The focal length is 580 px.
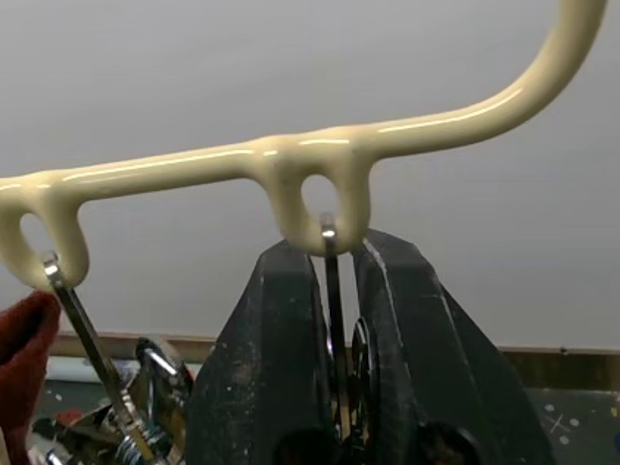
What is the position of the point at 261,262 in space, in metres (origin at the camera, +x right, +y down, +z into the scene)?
(-0.007, 0.004, 0.083)

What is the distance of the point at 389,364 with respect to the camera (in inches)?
2.83

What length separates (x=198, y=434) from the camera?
0.209 feet

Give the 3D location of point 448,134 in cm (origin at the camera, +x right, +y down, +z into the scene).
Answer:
(1.9, -1.3, 8.0)

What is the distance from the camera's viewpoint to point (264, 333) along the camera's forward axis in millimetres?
71

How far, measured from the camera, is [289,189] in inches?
3.13

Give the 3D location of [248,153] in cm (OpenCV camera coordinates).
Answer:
(-0.9, -1.1, 8.0)

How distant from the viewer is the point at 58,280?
0.090m

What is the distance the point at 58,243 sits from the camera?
3.36 inches

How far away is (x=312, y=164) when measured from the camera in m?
0.079

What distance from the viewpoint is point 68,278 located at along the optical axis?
90mm

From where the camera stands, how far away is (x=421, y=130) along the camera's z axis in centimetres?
8.1
